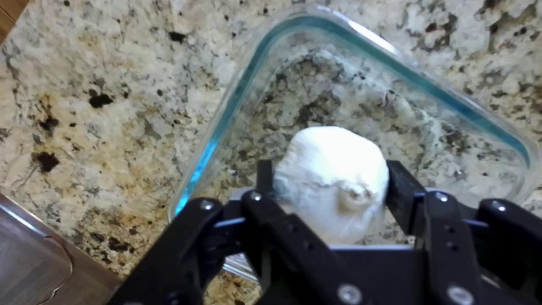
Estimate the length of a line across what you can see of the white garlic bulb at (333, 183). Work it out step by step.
True span ≈ 5.3 cm
Endpoints: (285, 154), (383, 213)
Span in pixels = sqrt((383 - 285)^2 + (213 - 154)^2) = 114 px
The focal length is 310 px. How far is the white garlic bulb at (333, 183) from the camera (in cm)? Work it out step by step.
Distance = focal length * true span / span in pixels = 310 * 5.3 / 114 = 14.4 cm
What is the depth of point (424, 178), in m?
0.235
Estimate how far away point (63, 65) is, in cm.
21.5
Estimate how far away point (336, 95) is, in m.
0.212
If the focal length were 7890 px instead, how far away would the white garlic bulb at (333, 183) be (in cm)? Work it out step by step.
Distance = focal length * true span / span in pixels = 7890 * 5.3 / 114 = 366.8 cm
